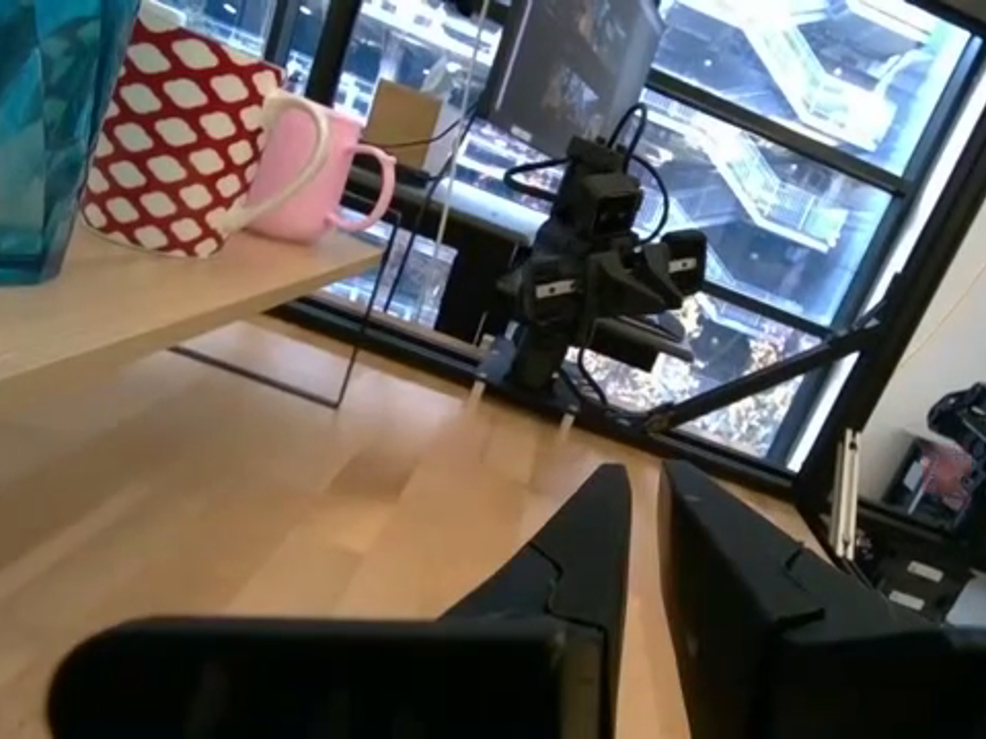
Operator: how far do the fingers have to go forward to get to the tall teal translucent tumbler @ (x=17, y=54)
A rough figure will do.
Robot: roughly 14 centimeters
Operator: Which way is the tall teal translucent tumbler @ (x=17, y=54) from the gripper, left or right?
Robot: left
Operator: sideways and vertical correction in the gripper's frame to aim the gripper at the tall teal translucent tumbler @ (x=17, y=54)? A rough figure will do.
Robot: 20 centimeters to the left; 8 centimeters up
